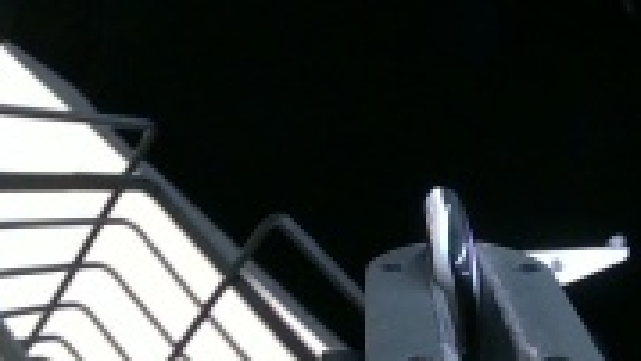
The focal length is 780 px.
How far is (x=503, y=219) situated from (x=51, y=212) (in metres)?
0.87

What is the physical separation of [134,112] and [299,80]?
356 mm

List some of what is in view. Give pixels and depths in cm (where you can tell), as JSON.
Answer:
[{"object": "spoon", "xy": [445, 237]}, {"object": "basket", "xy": [37, 187], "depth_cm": 20.5}]

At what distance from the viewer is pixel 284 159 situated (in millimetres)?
1358

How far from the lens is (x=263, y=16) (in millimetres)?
1361

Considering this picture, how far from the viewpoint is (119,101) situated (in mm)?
1515

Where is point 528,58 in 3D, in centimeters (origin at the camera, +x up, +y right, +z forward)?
(17.9, 31.0, 115.3)

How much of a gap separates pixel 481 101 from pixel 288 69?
343 millimetres

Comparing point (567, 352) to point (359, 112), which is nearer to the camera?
point (567, 352)

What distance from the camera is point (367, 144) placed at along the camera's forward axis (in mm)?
1284

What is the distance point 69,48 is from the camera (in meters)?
1.56

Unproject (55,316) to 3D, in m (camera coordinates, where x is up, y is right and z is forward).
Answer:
(-0.064, -0.123, 0.366)

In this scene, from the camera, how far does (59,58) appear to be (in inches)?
61.99

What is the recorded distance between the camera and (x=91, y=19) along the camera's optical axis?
5.016 feet

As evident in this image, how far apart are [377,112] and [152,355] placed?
0.93 metres

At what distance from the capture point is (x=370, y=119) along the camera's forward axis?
127.9cm

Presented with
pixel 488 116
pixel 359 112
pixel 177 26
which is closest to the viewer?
pixel 488 116
